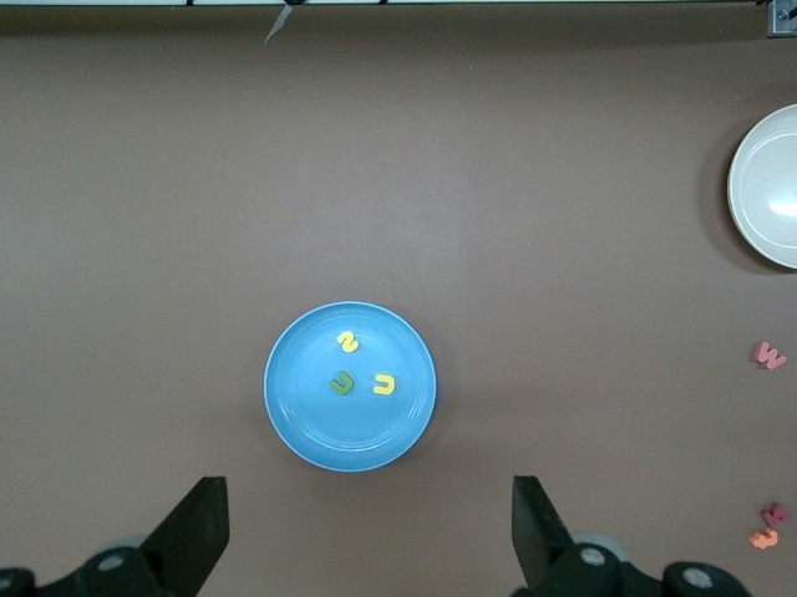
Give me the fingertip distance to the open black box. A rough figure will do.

open black box not visible

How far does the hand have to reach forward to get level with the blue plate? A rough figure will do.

40 cm

